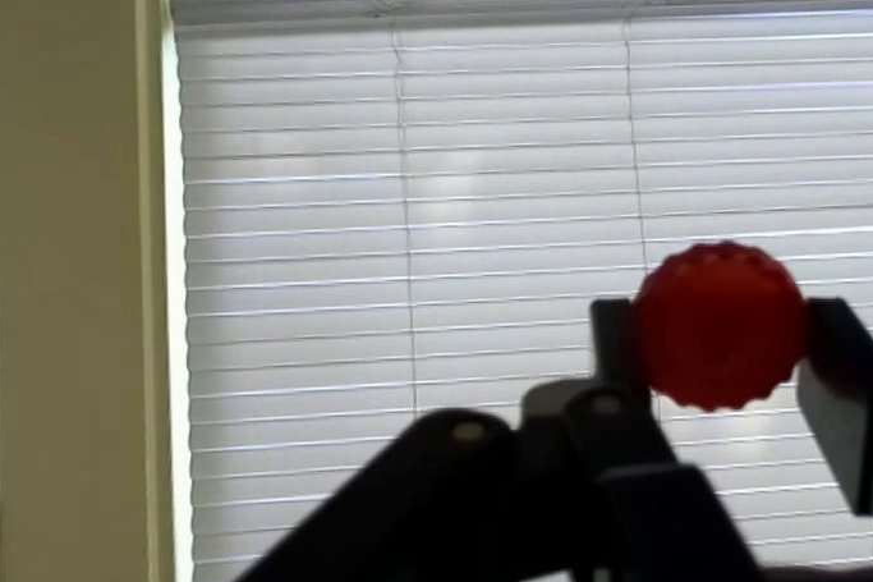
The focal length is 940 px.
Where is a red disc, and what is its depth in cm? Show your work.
Pixel: (717, 303)
Endpoints: (714, 244), (729, 407)
Size in pixels = sqrt((729 - 714)**2 + (407 - 244)**2) = 164 px
Actual size ~ 2.9 cm
Distance from the camera = focal length * actual size / size in pixels = 940 * 2.9 / 164 = 16.6 cm
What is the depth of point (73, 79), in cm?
74.0
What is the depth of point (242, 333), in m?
0.748
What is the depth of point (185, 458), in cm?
73.7
